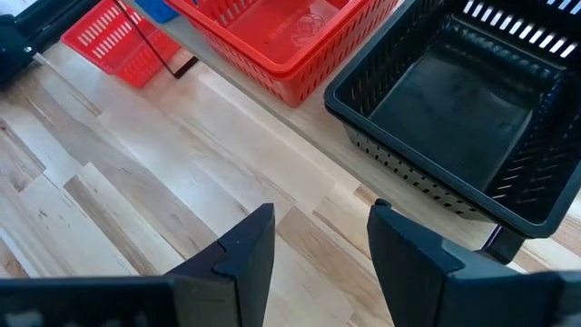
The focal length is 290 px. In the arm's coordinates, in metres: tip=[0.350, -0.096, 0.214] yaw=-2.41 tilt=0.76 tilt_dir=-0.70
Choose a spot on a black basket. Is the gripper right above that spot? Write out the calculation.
Black basket: pixel (452, 98)
Spot straight below the gripper: (333, 261)
Offset right in the image ≈ 0.087 m
Offset up in the image ≈ 0.092 m
Image right, in the arm's axes = (cos(yaw), sin(yaw)) = (cos(-2.41), sin(-2.41)) = (-0.744, -0.668)
Image up, in the arm's axes = (-sin(yaw), cos(yaw)) = (0.668, -0.744)
Move = offset right × image right + offset up × image up = 0.087 × (-0.744, -0.668) + 0.092 × (0.668, -0.744) = (-0.003, -0.127) m
Goal = tip + move = (0.350, -0.096) + (-0.003, -0.127) = (0.347, -0.223) m
Distance to move = √((-0.003)² + (-0.127)²) = 0.127 m
Lined up (within 0.02 m)? 0.127 ≥ 0.02, so no
